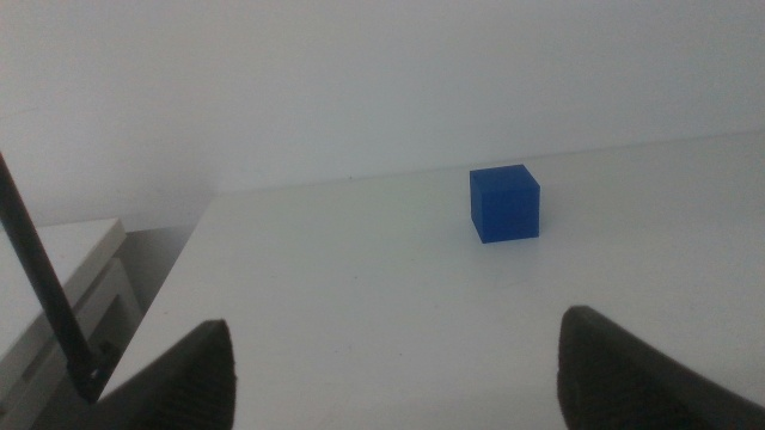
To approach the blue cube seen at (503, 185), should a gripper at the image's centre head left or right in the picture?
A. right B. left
A.
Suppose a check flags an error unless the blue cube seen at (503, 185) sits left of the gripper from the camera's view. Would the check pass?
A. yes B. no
B.
